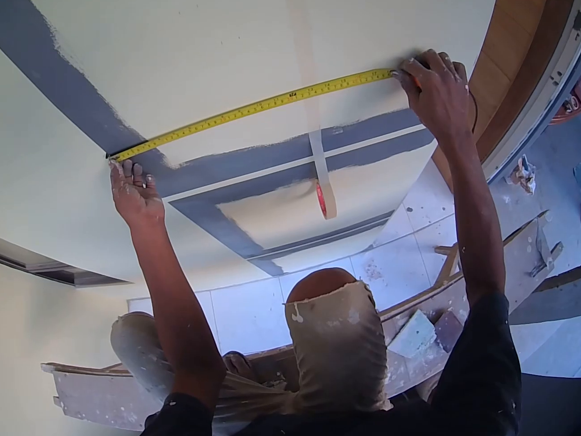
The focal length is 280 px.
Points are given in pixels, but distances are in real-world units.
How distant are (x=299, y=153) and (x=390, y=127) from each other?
0.199m

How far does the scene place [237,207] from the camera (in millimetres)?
670

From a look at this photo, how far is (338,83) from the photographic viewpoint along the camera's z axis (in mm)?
353

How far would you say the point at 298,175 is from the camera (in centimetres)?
58.9

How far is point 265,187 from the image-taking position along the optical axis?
0.606 meters

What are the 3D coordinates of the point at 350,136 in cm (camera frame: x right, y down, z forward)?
(11.7, -14.9, 49.6)

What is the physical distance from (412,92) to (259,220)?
559 mm

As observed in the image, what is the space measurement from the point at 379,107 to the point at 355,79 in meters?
0.107

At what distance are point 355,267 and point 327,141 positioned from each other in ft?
4.515

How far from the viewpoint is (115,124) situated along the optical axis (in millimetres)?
306

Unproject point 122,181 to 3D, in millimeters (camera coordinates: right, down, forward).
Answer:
(-247, -46, 350)

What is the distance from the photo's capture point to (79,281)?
1.245 m

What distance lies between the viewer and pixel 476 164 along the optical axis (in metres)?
0.307

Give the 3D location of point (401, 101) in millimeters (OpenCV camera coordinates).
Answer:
(208, -196, 437)

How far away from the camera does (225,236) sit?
84.3 cm

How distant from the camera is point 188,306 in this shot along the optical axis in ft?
1.209
